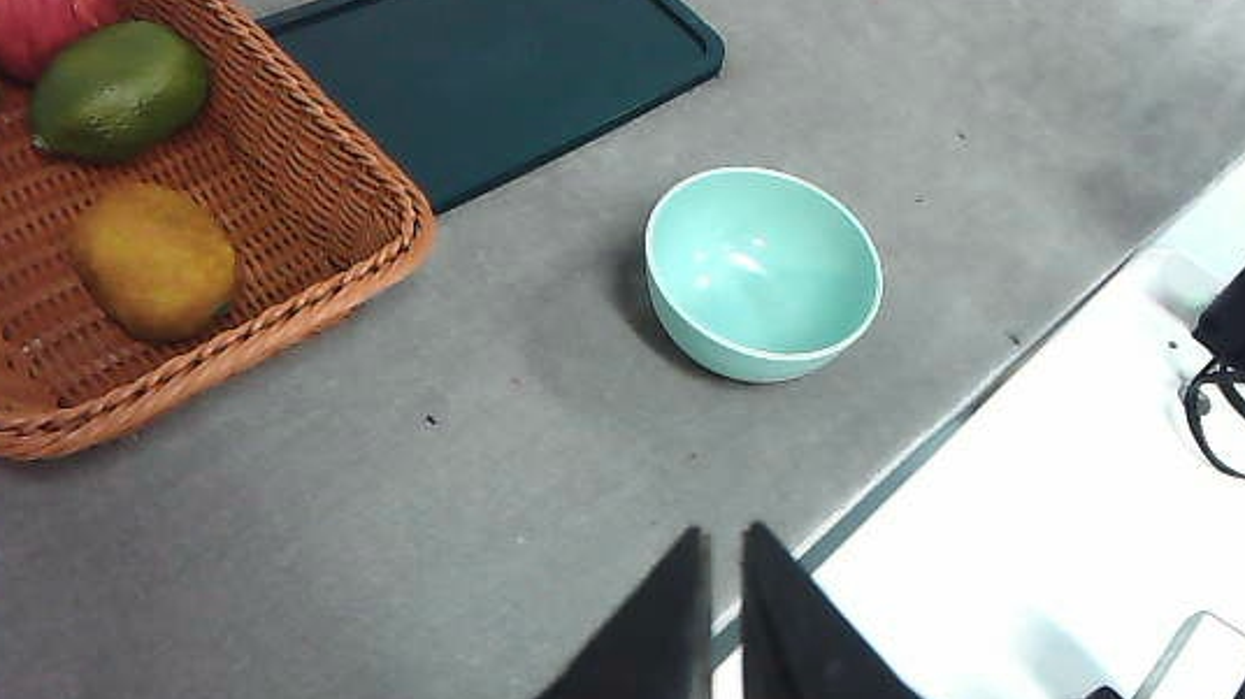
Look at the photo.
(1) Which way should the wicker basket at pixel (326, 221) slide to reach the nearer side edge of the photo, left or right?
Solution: left
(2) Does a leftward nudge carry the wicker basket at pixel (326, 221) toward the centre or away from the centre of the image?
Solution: away from the centre
